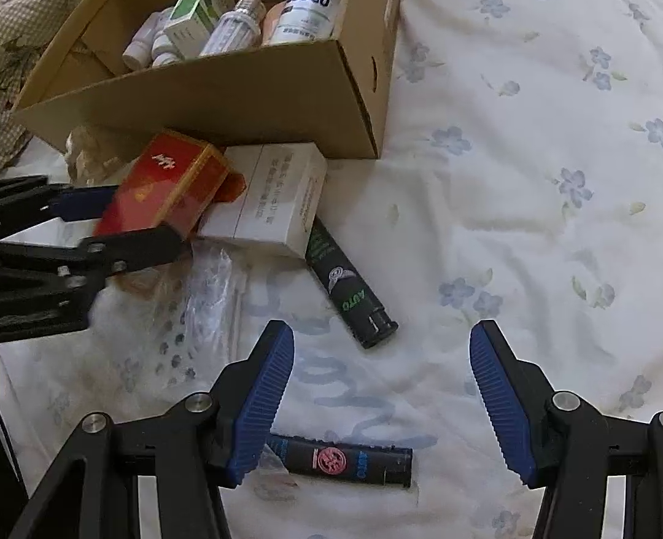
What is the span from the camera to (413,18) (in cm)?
21.9

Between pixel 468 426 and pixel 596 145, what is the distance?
0.168 metres

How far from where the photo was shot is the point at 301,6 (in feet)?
0.654

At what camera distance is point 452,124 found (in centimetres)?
19.5

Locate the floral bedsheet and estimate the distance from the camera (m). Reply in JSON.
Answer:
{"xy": [592, 189], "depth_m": 0.163}

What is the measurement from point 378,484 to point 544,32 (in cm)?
28.7

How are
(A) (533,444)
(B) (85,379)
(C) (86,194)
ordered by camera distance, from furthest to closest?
(B) (85,379) > (C) (86,194) > (A) (533,444)

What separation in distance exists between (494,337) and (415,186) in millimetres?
115

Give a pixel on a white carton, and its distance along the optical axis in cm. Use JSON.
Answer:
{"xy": [270, 198], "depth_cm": 18.6}

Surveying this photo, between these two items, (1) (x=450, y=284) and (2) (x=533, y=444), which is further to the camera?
(1) (x=450, y=284)

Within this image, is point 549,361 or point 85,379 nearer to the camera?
point 549,361

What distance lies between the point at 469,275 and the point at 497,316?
24 mm

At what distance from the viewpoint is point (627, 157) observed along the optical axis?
0.159 metres

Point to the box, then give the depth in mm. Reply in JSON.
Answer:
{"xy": [279, 109], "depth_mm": 168}

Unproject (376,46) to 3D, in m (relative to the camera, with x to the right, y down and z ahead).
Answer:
(0.021, -0.114, 0.170)

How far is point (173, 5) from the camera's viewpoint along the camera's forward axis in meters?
0.279

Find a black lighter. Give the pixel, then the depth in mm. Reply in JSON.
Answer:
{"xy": [347, 462], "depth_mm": 154}

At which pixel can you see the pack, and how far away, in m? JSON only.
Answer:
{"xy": [166, 183], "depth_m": 0.176}

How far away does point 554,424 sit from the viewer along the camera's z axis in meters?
0.065

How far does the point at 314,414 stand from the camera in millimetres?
174

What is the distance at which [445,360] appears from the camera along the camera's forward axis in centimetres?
16.5

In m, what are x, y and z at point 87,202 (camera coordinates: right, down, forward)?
(-0.146, -0.034, 0.187)
